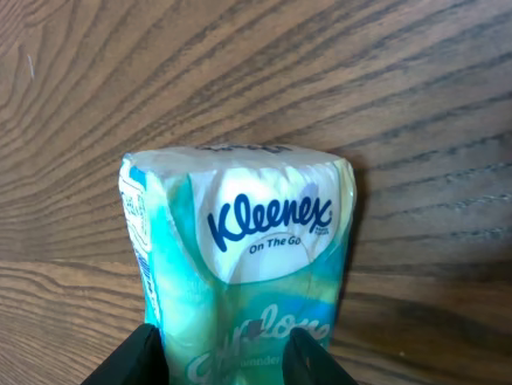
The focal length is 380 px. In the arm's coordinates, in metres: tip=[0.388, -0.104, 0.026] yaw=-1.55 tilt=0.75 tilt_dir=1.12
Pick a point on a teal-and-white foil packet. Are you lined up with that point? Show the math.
Teal-and-white foil packet: at (239, 208)
Spot straight below the gripper: (219, 345)
Error right in the image ≈ 0.013 m
Error up in the image ≈ 0.037 m
Image right, in the arm's axes = (cos(yaw), sin(yaw)) = (cos(-1.55), sin(-1.55)) = (0.021, -1.000)
Image up, in the arm's axes = (-sin(yaw), cos(yaw)) = (1.000, 0.021)
Move = error right × image right + error up × image up = 0.013 × (0.021, -1.000) + 0.037 × (1.000, 0.021) = (0.037, -0.012) m
Goal = tip + move = (0.388, -0.104) + (0.037, -0.012) = (0.425, -0.116) m
Length of the move = √(0.037² + (-0.012)²) = 0.039 m
Lined up (within 0.02 m)? 0.039 ≥ 0.02, so no
